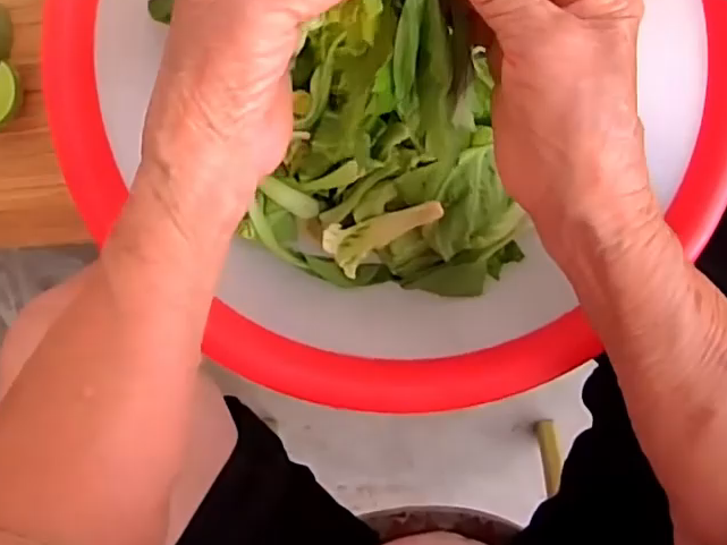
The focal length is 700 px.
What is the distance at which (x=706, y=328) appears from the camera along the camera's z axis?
0.251m

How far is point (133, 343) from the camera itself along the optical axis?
0.257 meters

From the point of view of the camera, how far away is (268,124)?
26.1 centimetres

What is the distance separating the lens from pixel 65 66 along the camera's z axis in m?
0.322

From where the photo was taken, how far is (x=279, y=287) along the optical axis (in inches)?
16.98

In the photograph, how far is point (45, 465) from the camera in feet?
0.820

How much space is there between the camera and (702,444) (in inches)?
10.19
